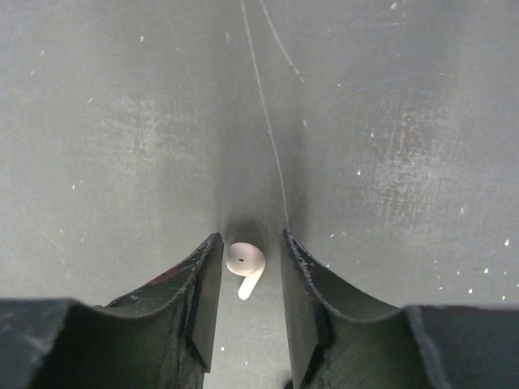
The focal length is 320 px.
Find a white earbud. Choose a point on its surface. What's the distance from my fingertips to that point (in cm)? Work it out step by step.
Where the fingertips would meet: at (251, 240), depth ≈ 14.9 cm
White earbud: at (246, 258), depth ≈ 14.8 cm
Forward = object depth - fingertip depth = 14.8 - 14.9 = -0.1 cm
Right of the fingertips ≈ -0.2 cm
Down from the fingertips ≈ 0.9 cm
Distance = √(forward² + right² + down²) = √((-0.1)² + (-0.2)² + 0.9²) = 0.9 cm
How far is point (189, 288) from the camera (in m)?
0.085
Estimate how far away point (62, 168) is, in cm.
15.7
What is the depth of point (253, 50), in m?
0.128
